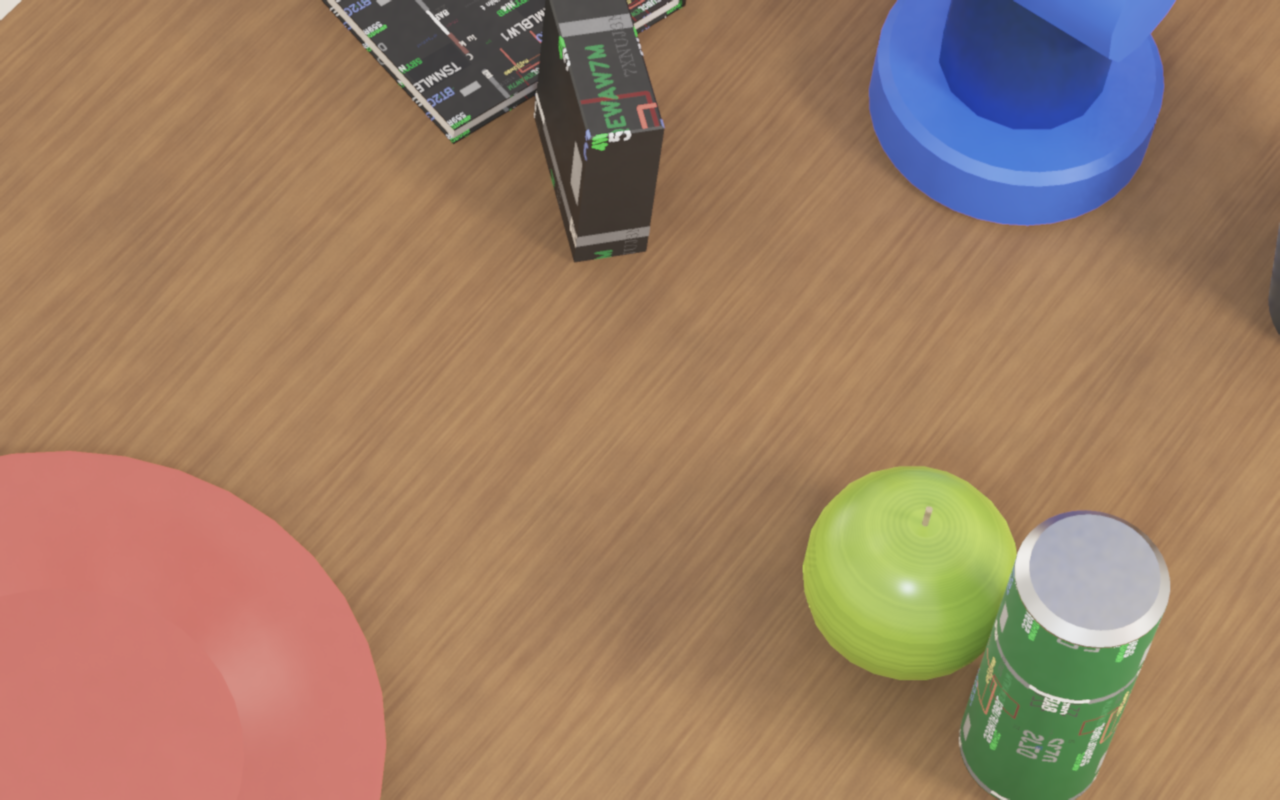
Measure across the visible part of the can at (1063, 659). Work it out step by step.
Actual span ≈ 5.2 cm
Opposite edges: (990, 635), (1134, 683)
Apparent span = √((1134 − 990)² + (683 − 635)²) = 152 px
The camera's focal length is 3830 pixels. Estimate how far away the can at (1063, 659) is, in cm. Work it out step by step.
Distance = focal length × actual span / apparent span = 3830 × 5.2 / 152 = 131.0 cm
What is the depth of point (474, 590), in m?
1.425
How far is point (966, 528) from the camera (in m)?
1.374
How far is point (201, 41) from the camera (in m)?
1.548
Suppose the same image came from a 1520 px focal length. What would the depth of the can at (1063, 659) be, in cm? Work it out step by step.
Distance = focal length × actual span / apparent span = 1520 × 5.2 / 152 = 52.0 cm
